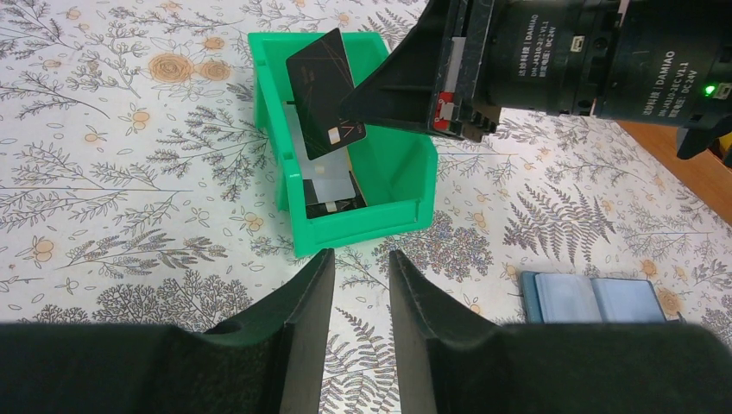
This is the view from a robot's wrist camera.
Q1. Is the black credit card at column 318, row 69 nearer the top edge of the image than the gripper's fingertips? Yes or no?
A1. yes

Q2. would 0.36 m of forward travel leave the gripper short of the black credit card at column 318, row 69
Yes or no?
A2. no

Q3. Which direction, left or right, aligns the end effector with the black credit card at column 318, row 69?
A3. left

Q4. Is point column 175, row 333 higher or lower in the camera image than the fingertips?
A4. lower

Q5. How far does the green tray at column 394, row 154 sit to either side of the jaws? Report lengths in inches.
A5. right by 1

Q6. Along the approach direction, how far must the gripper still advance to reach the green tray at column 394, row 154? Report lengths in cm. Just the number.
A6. 17

